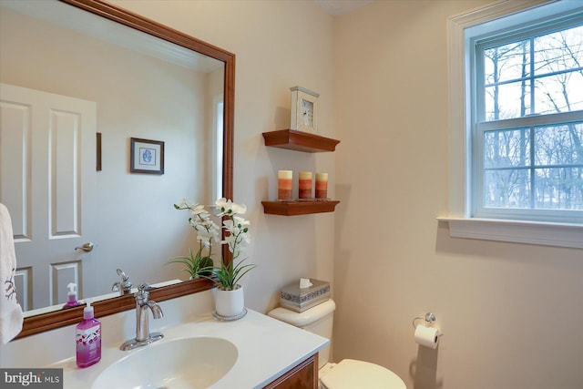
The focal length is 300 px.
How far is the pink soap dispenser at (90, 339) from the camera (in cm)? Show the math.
Edge pixels: (88, 303), (88, 367)
Physical size: about 18.4 cm
Apparent size = 367 - 303 = 64 px
Distance from the camera = focal length * physical size / apparent size = 300 * 18.4 / 64 = 86.2 cm
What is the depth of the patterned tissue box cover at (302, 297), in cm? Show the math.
Edge pixels: (280, 305), (329, 282)
Physical size: about 27.8 cm
Apparent size = sqrt((329 - 280)^2 + (305 - 282)^2) = 54 px
Distance from the camera = focal length * physical size / apparent size = 300 * 27.8 / 54 = 154.4 cm
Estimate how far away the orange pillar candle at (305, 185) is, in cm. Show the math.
Edge pixels: (305, 171), (305, 199)
Physical size: about 14.8 cm
Apparent size = 199 - 171 = 28 px
Distance from the camera = focal length * physical size / apparent size = 300 * 14.8 / 28 = 158.6 cm
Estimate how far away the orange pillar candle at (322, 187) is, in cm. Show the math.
Edge pixels: (321, 172), (321, 199)
Physical size: about 14.7 cm
Apparent size = 199 - 172 = 27 px
Distance from the camera = focal length * physical size / apparent size = 300 * 14.7 / 27 = 163.3 cm
